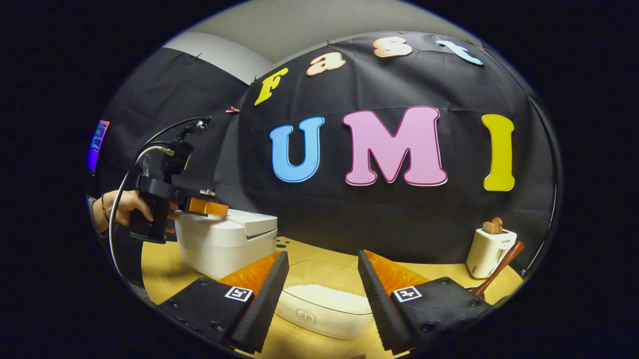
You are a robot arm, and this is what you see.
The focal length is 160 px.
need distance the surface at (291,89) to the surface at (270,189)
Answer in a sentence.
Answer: As the crow flies, the surface at (291,89) to the surface at (270,189) is 25.0 inches.
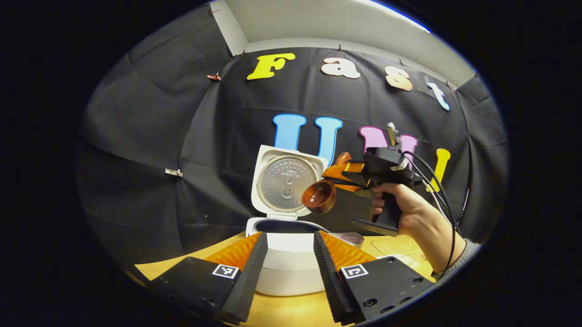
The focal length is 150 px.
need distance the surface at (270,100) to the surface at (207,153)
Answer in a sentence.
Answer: As the crow flies, the surface at (270,100) to the surface at (207,153) is 18.7 inches.
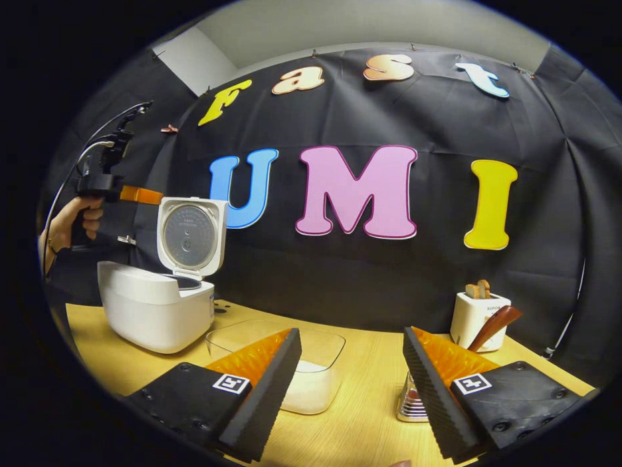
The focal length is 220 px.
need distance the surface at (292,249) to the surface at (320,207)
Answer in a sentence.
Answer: As the crow flies, the surface at (292,249) to the surface at (320,207) is 6.8 inches.
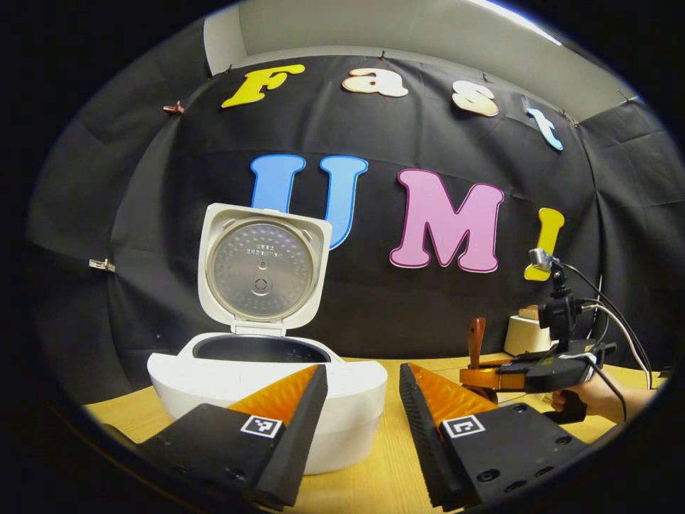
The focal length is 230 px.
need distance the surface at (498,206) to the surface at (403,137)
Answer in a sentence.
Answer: As the crow flies, the surface at (498,206) to the surface at (403,137) is 14.9 inches.
